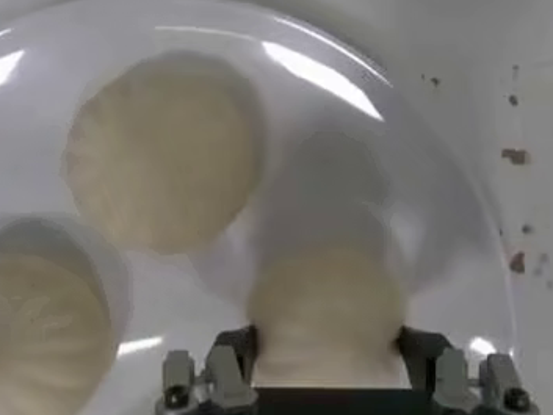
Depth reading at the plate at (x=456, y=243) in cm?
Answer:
24.4 centimetres
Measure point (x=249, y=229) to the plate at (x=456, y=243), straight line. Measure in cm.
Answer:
9.9 centimetres
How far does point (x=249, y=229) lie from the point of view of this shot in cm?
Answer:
25.0 centimetres
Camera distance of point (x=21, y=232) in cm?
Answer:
24.0 centimetres
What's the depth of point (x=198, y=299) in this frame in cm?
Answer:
24.8 centimetres
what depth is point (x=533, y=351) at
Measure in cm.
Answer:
26.2 centimetres
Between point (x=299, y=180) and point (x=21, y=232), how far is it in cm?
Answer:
12.9 centimetres
